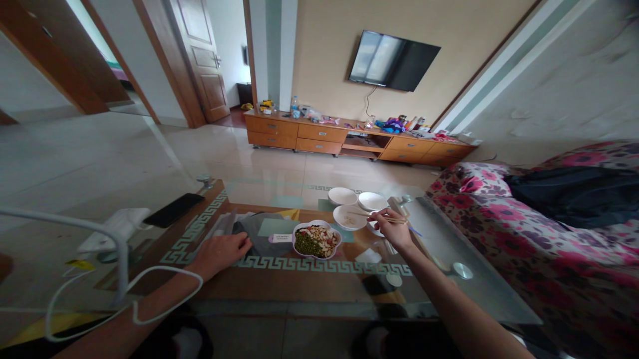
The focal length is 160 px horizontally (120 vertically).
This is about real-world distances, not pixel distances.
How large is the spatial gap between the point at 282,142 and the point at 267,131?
21.3cm

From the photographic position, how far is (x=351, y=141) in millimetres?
1964

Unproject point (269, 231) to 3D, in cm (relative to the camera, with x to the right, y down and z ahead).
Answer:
(-15.3, 21.8, 49.9)

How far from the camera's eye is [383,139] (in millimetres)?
2214

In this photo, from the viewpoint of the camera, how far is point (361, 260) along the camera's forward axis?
2.503 feet

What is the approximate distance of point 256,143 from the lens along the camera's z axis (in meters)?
1.795

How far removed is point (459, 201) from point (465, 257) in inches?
18.13

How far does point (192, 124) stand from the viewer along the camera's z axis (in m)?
2.174

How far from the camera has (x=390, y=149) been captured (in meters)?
1.859

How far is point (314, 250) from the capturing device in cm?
42.7

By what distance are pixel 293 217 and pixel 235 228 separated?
29.8 centimetres

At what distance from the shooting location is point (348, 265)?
0.436 meters

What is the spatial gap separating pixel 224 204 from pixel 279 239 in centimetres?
65.2

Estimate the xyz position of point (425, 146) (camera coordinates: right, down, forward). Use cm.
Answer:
(130.1, -52.9, 186.0)

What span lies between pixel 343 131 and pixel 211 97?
6.808 feet

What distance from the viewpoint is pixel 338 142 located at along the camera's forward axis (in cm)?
172.6

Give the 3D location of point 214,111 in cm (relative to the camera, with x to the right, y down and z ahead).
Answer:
(-160.6, -143.8, 244.6)
